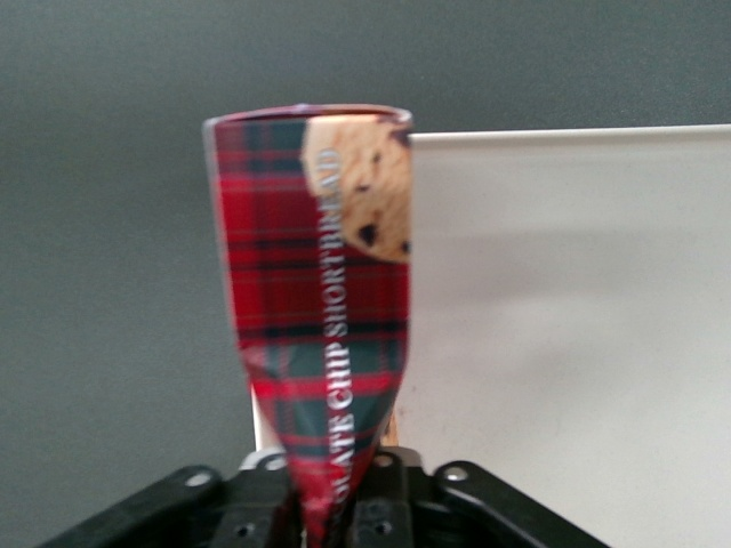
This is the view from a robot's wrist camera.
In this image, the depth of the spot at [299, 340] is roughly 9.3 centimetres.
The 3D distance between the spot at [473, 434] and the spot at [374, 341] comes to 15.3 centimetres.
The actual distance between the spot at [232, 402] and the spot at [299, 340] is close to 13.8 centimetres.
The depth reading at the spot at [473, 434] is 22.3 centimetres.
